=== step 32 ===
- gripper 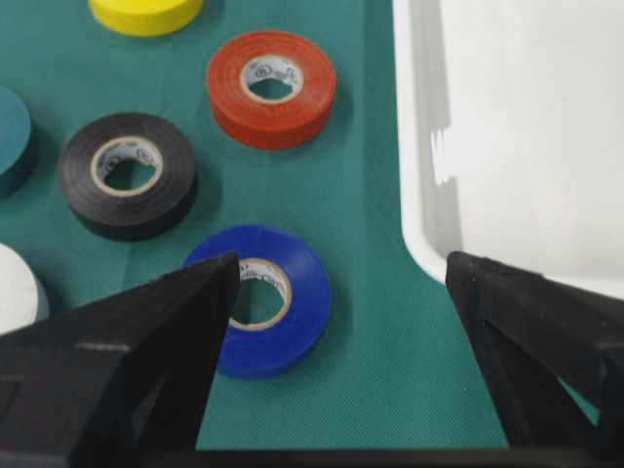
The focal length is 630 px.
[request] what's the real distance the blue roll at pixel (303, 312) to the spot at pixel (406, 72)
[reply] About 14 cm.
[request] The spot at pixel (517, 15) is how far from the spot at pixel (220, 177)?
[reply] About 23 cm.
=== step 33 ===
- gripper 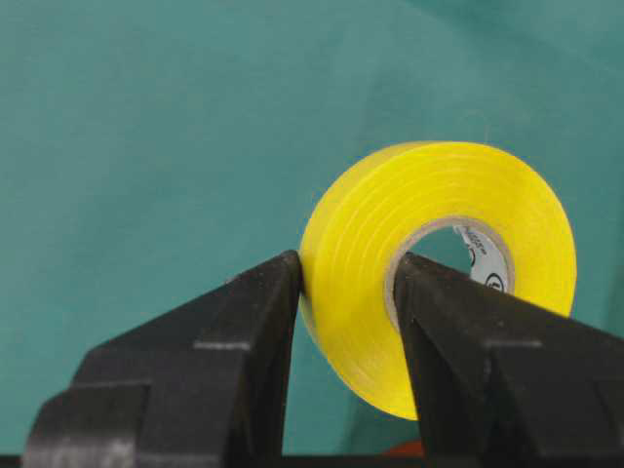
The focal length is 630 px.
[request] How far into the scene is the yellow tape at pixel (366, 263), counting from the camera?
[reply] About 14 cm.
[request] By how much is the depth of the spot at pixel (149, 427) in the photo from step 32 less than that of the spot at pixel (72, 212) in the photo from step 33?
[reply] 10 cm.
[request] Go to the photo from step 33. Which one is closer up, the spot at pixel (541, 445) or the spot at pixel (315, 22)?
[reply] The spot at pixel (541, 445).
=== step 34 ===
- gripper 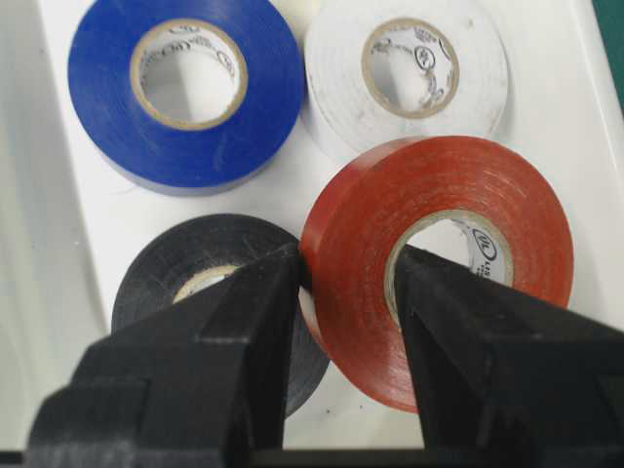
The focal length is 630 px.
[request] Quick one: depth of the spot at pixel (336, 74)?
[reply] About 22 cm.
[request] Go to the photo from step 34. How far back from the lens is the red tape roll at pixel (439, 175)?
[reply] About 14 cm.
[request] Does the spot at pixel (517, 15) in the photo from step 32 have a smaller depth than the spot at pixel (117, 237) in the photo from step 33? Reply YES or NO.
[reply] NO.
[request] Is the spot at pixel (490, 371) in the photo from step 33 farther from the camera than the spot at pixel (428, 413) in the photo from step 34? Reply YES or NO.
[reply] NO.
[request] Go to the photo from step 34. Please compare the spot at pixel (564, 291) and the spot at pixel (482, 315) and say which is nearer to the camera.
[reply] The spot at pixel (482, 315).
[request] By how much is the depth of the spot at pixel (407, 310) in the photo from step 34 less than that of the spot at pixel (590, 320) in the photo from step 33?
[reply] 12 cm.
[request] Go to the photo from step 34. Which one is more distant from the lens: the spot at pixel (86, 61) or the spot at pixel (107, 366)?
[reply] The spot at pixel (86, 61).
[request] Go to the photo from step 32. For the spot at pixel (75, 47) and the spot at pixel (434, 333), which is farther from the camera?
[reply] The spot at pixel (75, 47).
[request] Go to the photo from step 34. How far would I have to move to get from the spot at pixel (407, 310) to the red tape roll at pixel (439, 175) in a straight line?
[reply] About 3 cm.
